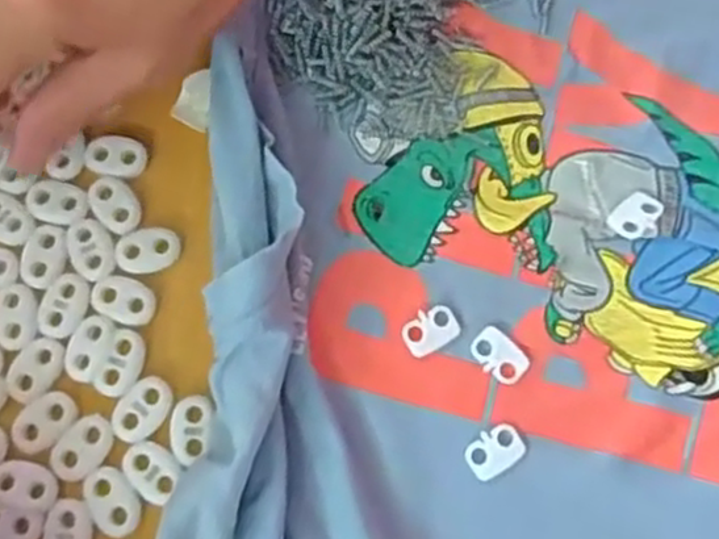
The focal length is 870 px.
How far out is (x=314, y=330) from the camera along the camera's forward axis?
30.2 cm

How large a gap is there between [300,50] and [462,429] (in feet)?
0.470

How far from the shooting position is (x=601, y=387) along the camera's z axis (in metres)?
0.302

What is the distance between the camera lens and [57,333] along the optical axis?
293mm

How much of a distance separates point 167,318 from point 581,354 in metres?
0.140

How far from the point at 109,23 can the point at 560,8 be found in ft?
0.568

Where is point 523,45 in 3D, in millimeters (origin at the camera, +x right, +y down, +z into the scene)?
(61, -83, 324)

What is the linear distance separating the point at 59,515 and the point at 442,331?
13.8 centimetres

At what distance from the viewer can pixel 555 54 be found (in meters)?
0.323

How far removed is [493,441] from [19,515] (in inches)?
6.07

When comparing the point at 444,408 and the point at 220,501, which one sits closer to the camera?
the point at 220,501

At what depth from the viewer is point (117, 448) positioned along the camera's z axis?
28.9 centimetres

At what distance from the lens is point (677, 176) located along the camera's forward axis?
0.317 metres

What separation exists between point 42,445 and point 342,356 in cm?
10.3

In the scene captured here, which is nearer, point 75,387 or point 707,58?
point 75,387

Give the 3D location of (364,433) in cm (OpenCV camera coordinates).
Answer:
(0.1, 5.3, 29.5)

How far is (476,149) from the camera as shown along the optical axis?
0.317 m

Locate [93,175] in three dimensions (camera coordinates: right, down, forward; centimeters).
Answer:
(-9.5, -3.3, 30.4)

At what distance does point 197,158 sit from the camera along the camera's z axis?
31.1 cm

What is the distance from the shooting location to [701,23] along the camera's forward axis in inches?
12.92
